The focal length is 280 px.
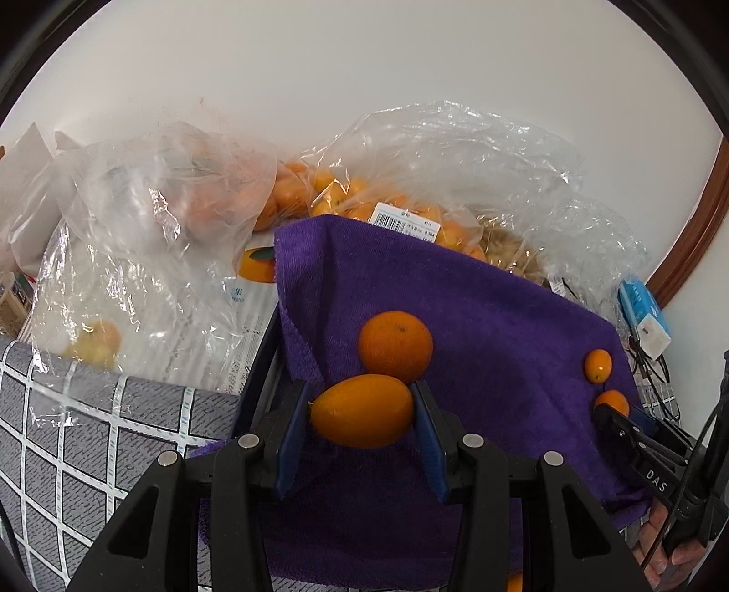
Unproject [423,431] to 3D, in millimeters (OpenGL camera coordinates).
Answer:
(21, -39, -88)

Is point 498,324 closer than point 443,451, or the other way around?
point 443,451

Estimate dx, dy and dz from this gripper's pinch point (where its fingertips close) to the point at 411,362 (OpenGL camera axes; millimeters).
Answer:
(27, 11, -10)

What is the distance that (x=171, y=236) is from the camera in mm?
139

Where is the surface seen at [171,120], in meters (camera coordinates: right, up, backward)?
(-0.227, 0.235, -0.216)

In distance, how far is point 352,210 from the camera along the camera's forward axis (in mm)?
220

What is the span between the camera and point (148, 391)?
0.367 ft

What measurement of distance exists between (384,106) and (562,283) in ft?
0.859

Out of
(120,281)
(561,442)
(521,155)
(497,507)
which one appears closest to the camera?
(497,507)

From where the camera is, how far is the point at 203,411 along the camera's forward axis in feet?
0.389

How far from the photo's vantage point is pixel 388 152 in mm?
217

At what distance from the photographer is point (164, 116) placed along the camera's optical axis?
8.25 inches

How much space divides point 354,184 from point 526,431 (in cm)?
23.5

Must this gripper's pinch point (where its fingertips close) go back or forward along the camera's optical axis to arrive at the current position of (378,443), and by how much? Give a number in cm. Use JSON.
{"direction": "back", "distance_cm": 3.1}

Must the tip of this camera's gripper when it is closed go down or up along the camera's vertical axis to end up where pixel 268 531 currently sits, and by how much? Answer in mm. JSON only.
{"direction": "down", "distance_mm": 59}

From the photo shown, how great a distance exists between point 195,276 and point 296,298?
0.065m

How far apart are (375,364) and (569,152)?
35.8 cm

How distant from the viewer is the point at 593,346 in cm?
21.5

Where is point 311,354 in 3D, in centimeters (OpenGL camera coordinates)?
(-2.5, -1.9, -13.9)

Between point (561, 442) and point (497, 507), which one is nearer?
point (497, 507)

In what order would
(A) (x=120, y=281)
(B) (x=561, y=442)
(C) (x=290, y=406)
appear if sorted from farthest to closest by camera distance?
(B) (x=561, y=442) > (A) (x=120, y=281) > (C) (x=290, y=406)

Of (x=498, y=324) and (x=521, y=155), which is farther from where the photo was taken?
(x=521, y=155)

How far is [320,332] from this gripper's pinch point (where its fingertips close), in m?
0.044

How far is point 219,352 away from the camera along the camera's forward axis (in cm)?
13.7

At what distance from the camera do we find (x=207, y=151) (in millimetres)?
165

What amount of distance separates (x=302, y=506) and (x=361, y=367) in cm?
8.2

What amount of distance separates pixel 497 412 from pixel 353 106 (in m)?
0.305
